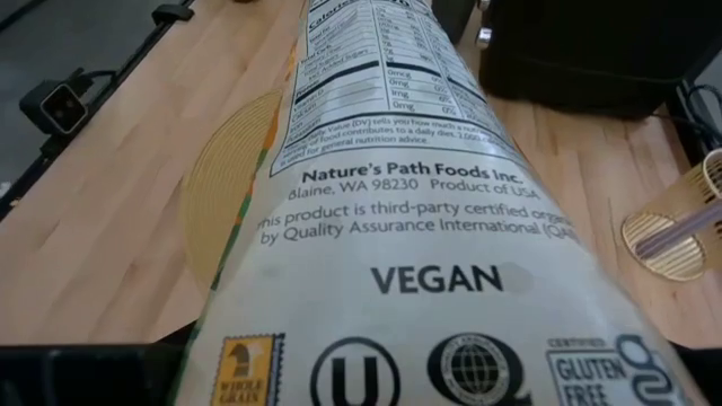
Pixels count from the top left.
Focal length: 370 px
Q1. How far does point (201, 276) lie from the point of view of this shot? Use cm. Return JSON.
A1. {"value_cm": 33.5}

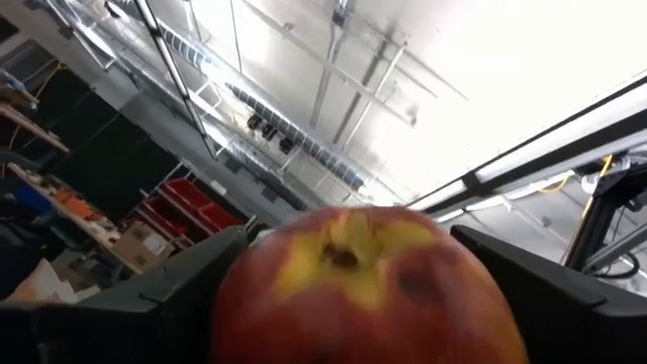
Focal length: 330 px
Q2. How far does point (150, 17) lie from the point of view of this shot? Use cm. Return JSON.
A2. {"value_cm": 306.8}

